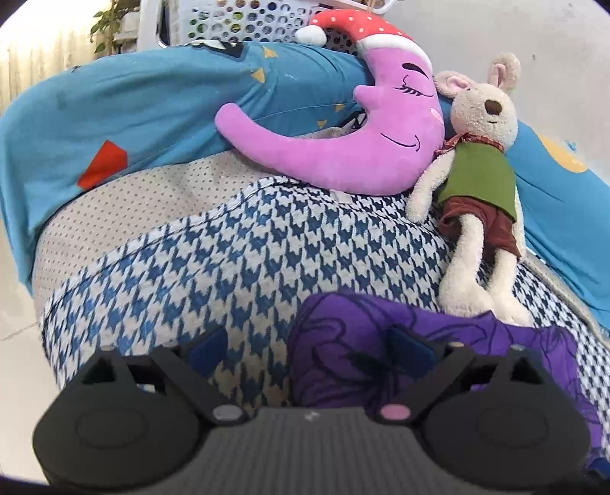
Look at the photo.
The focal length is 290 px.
- distance from camera to the rabbit toy at [476, 182]: 27.9 centimeters
- the houndstooth cover at [228, 259] vs the pink moon plush at [336, 152] closest: the houndstooth cover
- closer one (point [286, 101], the blue sheet at [152, 106]): the blue sheet at [152, 106]
- camera-to-point [328, 45] distance: 34.9 centimeters
